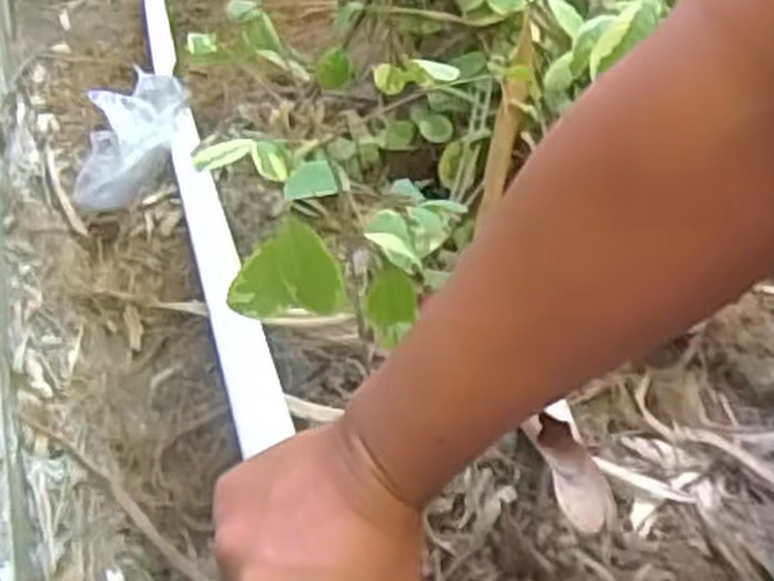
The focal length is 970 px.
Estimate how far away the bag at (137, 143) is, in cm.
95.8
